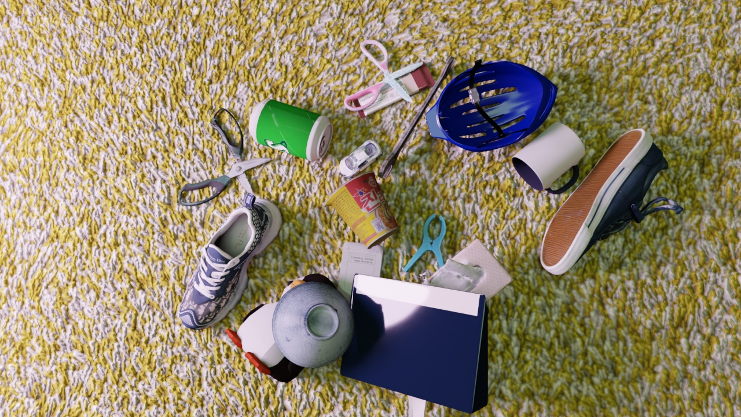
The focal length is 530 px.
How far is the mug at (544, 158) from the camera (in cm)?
94.1
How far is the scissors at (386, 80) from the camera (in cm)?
102.1
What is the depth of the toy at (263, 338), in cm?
92.2
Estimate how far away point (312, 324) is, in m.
0.806
